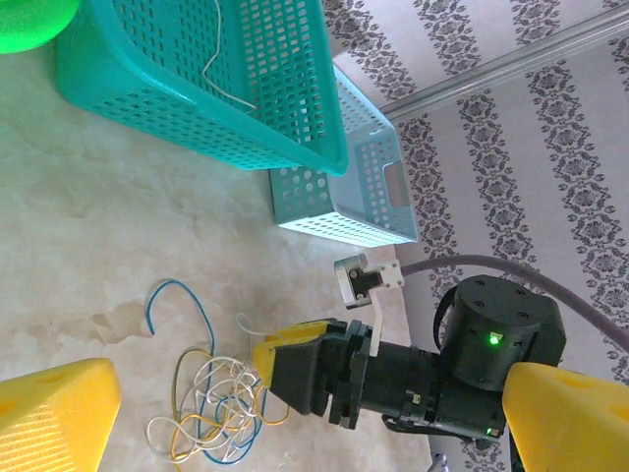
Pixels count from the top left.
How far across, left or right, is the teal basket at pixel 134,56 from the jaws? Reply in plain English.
About 0.086 m left, I think.

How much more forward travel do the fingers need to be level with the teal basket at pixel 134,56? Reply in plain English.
0.134 m or so.

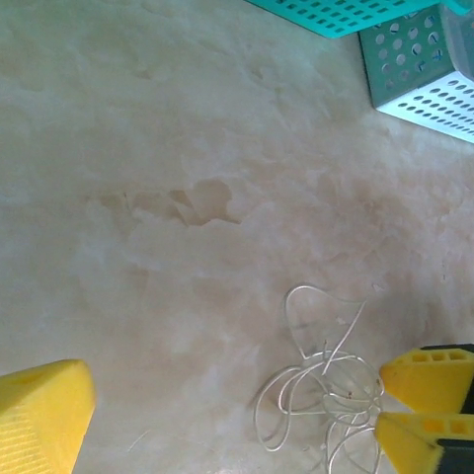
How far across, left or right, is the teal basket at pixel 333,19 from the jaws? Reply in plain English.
About 0.035 m right, I think.

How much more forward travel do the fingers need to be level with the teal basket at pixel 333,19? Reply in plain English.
0.269 m or so.

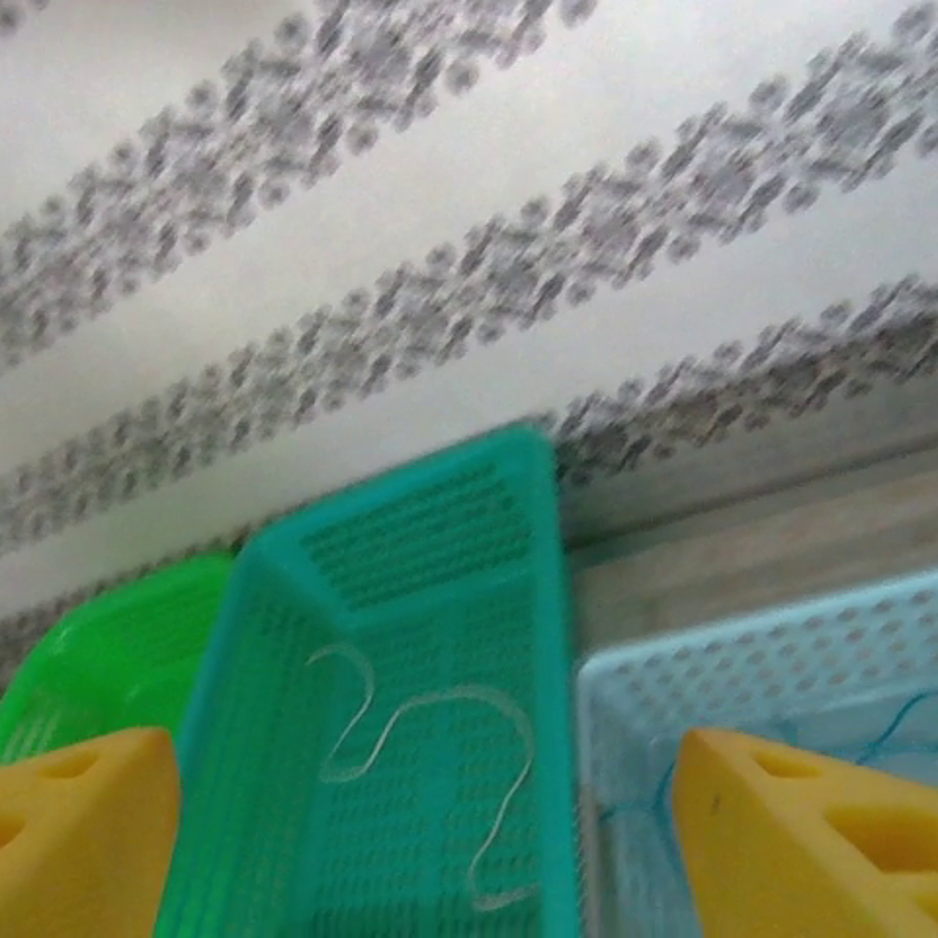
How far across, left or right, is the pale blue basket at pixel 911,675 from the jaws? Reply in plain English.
About 0.232 m right, I think.

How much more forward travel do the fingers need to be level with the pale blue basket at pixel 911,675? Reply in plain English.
0.214 m or so.

